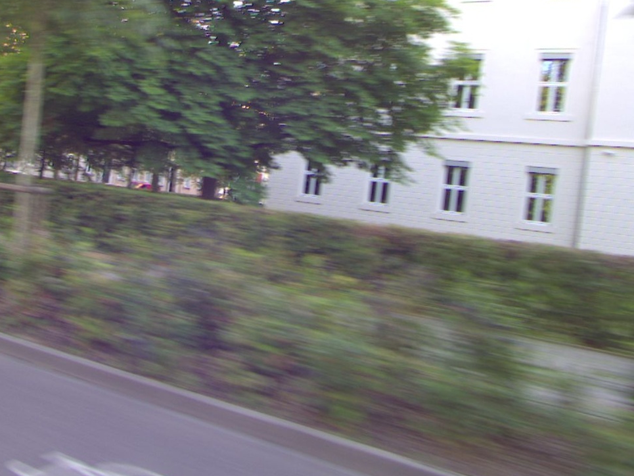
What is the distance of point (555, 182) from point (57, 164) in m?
20.5

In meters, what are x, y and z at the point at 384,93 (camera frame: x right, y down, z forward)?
(1.62, -3.47, 16.52)

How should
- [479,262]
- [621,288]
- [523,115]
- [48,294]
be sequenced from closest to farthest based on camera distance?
[48,294]
[621,288]
[479,262]
[523,115]

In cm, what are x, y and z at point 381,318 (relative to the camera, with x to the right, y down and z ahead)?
(52, 66, 581)

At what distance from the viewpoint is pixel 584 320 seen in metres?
9.93

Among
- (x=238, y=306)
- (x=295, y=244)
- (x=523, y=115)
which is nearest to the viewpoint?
(x=238, y=306)

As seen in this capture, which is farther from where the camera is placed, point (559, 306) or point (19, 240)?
point (559, 306)

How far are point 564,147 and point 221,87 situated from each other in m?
15.0

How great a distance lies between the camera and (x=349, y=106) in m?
16.1

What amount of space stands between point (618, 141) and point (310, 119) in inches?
526

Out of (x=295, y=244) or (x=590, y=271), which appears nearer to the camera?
(x=590, y=271)

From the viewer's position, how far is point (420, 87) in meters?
17.7

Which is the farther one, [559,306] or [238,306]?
[559,306]

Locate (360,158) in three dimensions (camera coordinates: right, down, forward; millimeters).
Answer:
(1008, -1920, 16389)

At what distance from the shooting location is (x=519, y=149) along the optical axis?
25.7 meters

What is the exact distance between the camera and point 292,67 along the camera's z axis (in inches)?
615

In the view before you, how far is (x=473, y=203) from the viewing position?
26.3 metres

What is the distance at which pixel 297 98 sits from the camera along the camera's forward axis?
1560 centimetres

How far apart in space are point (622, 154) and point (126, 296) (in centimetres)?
2172

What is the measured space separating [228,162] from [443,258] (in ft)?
25.6

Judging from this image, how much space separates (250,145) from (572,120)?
12571 millimetres

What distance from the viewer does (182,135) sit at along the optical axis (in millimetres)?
14191

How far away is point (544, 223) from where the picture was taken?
2556 centimetres
